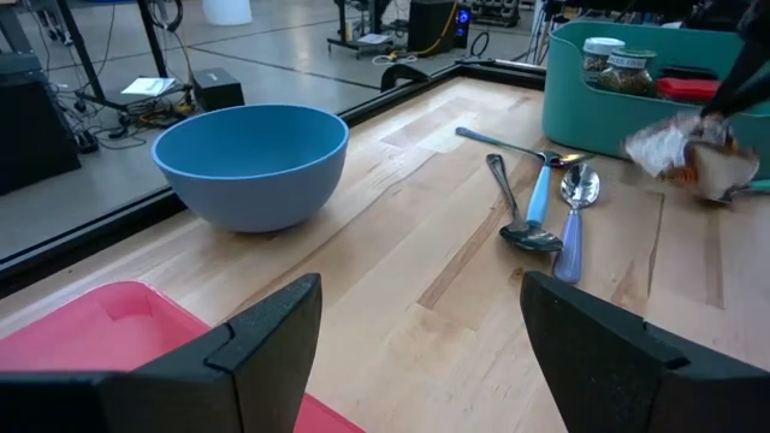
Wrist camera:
In the image, the sideways direction away from the small jar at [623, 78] for the gripper is left.
The gripper lines up with the blue bowl at [249, 160] by moving to the left.
Sliding the small jar over to the blue bowl at [249, 160] would move it in the image in this vertical direction: down.
